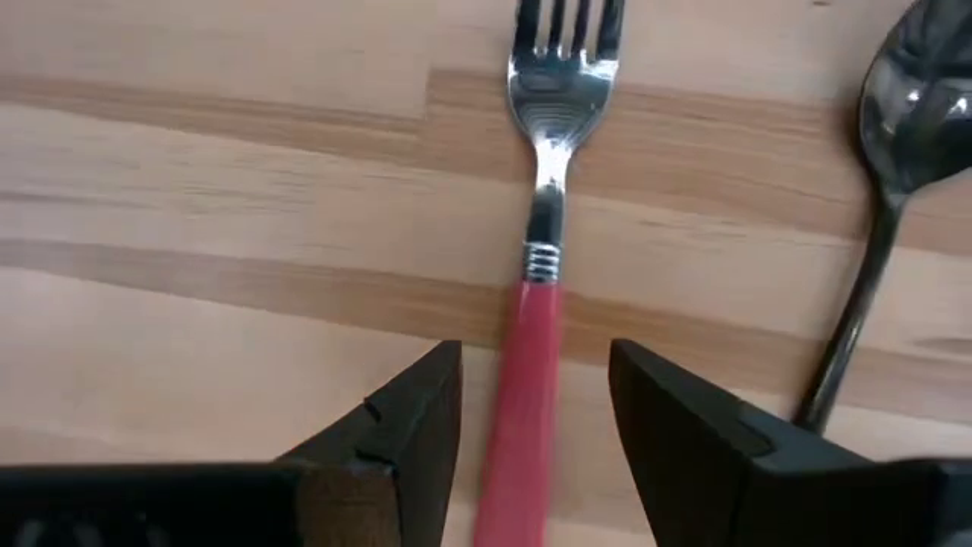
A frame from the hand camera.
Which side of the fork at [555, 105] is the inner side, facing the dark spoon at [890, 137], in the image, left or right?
Right

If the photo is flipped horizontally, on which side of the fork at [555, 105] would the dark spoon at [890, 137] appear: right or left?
Left

